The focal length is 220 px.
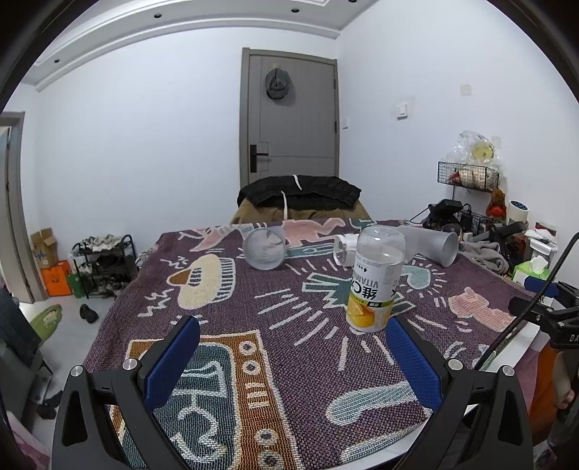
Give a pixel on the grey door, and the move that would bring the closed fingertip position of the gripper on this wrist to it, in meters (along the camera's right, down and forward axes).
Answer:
[289, 119], offset (-0.015, -1.149, 1.529)

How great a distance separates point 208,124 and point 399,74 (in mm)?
1451

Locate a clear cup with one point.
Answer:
(263,249)

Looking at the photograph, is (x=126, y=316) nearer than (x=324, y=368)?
No

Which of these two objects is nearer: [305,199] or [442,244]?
[442,244]

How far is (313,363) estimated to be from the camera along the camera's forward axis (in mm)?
226

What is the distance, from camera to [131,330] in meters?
0.24

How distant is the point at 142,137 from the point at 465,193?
2.20 meters

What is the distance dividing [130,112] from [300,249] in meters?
1.89

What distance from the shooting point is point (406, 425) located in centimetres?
13.8

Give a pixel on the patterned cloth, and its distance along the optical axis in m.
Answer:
(289, 361), 0.228 m

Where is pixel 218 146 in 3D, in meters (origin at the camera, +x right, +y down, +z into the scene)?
(-0.591, -0.838, 1.586)

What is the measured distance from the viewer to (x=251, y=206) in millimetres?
816

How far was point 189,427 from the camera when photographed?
0.14 metres

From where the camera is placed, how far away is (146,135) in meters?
1.35

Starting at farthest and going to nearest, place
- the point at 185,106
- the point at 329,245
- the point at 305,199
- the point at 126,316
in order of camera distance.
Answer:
the point at 185,106 → the point at 305,199 → the point at 329,245 → the point at 126,316

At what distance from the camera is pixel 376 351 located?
237mm

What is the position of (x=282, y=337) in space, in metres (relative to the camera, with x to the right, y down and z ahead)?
(-0.011, 0.110, 0.268)

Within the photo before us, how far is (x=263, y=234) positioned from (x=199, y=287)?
0.16 meters

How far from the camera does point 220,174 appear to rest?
1677 millimetres
